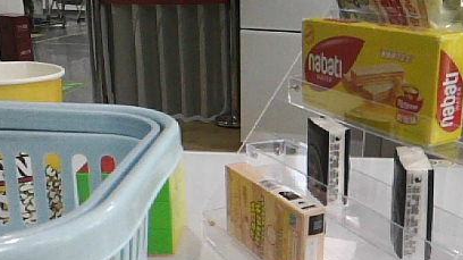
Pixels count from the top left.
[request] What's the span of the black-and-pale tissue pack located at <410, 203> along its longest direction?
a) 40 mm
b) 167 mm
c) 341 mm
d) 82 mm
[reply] d) 82 mm
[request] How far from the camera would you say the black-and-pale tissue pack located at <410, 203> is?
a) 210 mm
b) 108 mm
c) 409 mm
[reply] c) 409 mm
